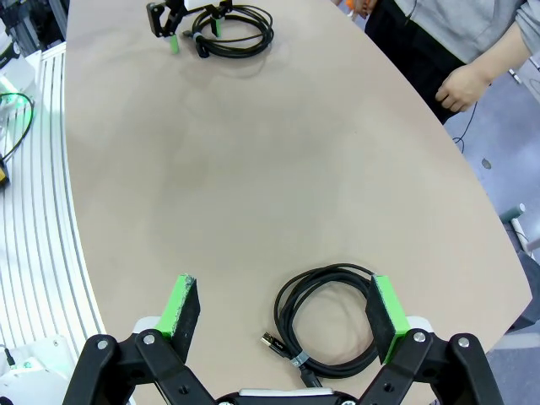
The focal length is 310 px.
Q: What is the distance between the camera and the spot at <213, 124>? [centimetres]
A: approximately 42.1 cm
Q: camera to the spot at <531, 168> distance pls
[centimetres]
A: approximately 167.1 cm
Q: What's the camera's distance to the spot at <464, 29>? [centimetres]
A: approximately 47.8 cm
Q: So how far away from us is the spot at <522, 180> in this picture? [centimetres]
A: approximately 161.2 cm
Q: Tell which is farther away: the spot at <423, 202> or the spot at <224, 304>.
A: the spot at <423, 202>
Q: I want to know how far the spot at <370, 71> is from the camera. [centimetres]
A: approximately 50.0 cm
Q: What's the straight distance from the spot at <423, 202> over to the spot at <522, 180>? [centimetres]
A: approximately 197.8 cm
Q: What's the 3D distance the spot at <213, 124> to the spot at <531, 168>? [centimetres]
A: approximately 241.8 cm
